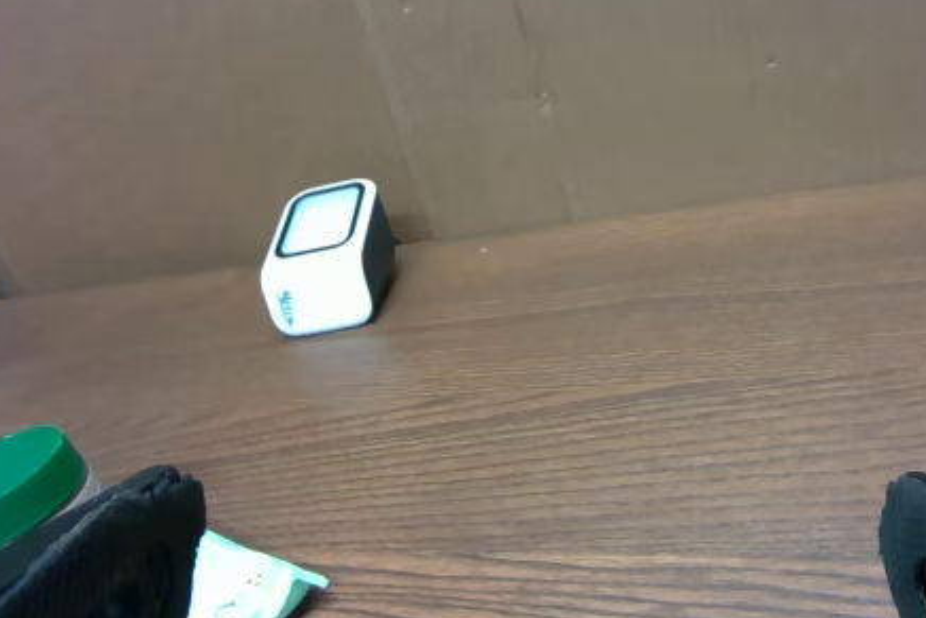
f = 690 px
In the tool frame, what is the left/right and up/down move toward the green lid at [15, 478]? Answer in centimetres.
It's 25.5 centimetres left and 16.0 centimetres down in the gripper's frame.
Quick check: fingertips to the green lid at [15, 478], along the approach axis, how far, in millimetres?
Around 174 millimetres forward.
